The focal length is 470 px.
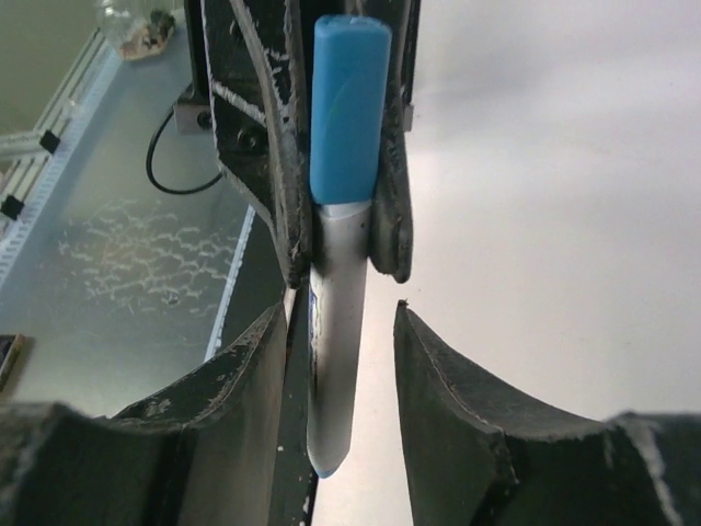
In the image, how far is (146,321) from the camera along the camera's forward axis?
0.495m

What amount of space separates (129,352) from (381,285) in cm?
26.9

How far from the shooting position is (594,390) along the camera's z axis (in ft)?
1.140

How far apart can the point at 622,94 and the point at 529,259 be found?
209 millimetres

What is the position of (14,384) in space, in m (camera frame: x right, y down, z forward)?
(-0.365, 0.132, 0.504)

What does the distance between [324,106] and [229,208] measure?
0.486 m

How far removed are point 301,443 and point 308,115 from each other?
34.5 cm

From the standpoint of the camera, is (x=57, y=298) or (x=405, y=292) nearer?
(x=405, y=292)

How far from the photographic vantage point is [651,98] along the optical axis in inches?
18.06

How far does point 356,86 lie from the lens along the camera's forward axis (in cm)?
7.5

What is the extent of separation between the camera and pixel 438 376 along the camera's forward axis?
9.1cm

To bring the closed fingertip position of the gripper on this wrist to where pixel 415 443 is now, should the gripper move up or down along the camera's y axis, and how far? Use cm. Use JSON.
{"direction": "down", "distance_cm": 2.2}

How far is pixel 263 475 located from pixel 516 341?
321 mm

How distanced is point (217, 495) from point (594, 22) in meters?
0.629

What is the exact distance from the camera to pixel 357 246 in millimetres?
92

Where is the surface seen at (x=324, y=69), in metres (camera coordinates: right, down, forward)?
(-0.004, -0.030, 0.074)

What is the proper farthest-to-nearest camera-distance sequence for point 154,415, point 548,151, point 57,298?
point 57,298, point 548,151, point 154,415

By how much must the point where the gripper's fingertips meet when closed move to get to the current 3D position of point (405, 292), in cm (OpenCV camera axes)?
(5.3, 0.9, 28.2)

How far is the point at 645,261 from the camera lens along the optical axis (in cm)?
38.3

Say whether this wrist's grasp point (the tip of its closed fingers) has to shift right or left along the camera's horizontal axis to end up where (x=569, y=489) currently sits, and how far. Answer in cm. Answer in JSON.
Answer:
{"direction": "right", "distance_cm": 2.2}

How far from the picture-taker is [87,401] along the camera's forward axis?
0.466m

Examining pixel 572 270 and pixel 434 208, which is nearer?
pixel 572 270

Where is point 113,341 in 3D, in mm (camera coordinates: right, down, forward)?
(-251, 83, 494)

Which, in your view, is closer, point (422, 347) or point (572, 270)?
point (422, 347)

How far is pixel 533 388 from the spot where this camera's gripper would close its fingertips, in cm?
26.6

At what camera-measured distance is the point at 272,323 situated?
124 mm

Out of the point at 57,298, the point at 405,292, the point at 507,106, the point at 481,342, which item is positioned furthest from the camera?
the point at 57,298
